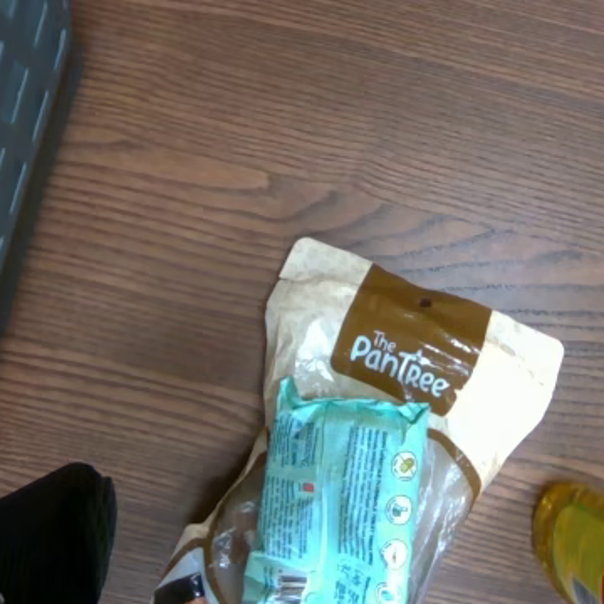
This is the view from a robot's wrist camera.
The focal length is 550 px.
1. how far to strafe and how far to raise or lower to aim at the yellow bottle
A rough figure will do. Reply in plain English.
Move 11 cm to the right and 14 cm down.
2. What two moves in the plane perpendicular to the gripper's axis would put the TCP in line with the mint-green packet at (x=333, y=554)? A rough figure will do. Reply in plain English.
The in-plane displacement from the gripper axis to the mint-green packet at (x=333, y=554) amounts to 1 cm to the left and 14 cm down.
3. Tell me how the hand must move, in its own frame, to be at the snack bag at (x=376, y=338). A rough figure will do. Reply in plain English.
Using the gripper's own axes, the move from the fingertips to the snack bag at (x=376, y=338) is 1 cm to the right, 6 cm down and 17 cm forward.
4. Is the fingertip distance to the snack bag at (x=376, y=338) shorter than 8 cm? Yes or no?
No.
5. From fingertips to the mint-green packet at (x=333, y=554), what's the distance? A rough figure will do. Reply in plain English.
About 17 cm from the mint-green packet.
